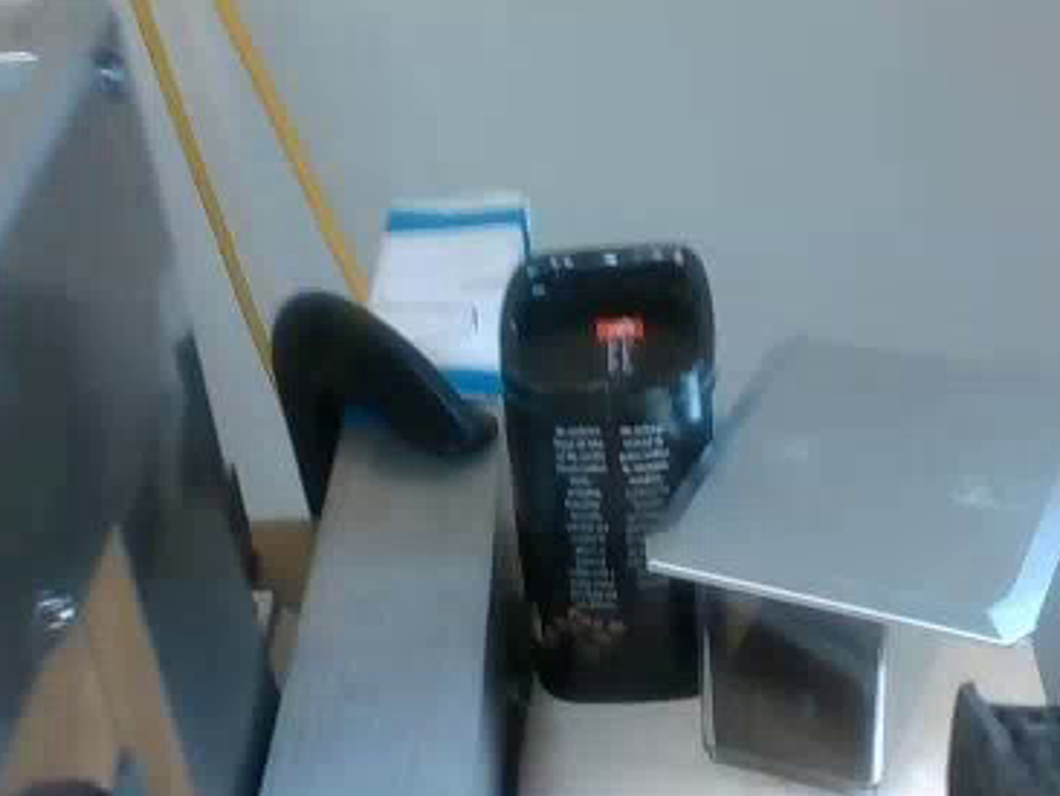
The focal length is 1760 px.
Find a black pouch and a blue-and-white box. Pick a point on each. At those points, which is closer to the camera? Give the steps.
Black pouch: at (609, 473), depth ≈ 67.9 cm
Blue-and-white box: at (450, 256), depth ≈ 91.8 cm
Comparison: 67.9 < 91.8
Closer: black pouch
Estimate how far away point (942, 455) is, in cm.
66.2
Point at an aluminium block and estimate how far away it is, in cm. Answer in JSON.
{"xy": [383, 719], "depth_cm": 64.5}
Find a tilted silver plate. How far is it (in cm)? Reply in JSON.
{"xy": [893, 487], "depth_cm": 64.9}
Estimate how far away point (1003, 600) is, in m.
0.595
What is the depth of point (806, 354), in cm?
72.6
